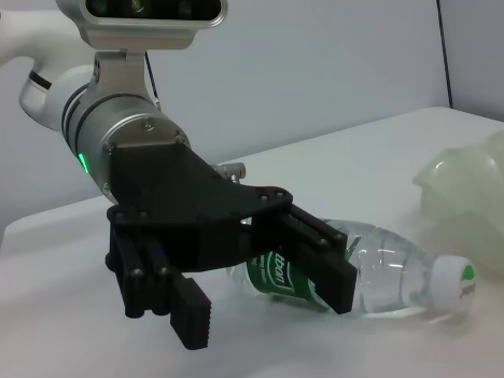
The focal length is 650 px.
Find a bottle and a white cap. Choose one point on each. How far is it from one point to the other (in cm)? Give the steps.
Bottle: pixel (400, 278), depth ≈ 41.0 cm
White cap: pixel (451, 276), depth ≈ 39.0 cm
Difference across the image ≈ 2.6 cm
Depth difference = 41.0 - 39.0 = 2.0 cm
Total distance = √(difference across the image² + depth difference²) = √(2.6² + 2.0²) = 3.3 cm
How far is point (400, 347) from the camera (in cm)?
40.0
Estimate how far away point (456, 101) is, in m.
0.924
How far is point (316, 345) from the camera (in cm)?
42.1
